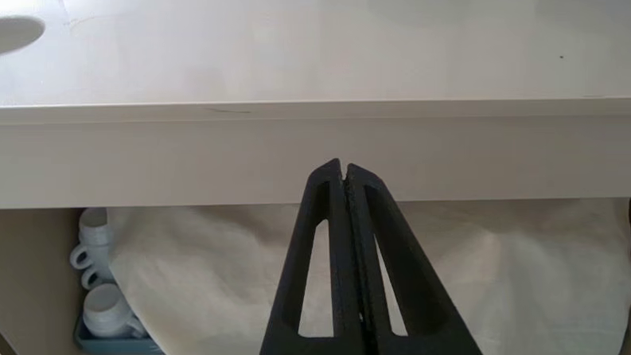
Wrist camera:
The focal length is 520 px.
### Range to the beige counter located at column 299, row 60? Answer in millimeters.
Approximately 403 mm.

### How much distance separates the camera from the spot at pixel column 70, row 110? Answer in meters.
Close to 0.357 m.

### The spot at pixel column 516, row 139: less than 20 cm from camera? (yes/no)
No.

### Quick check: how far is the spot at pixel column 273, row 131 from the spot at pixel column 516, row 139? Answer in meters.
The distance is about 0.178 m.

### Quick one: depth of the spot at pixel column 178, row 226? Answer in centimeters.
Estimated at 67.7 cm.

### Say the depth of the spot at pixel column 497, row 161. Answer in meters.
It's 0.401 m away.

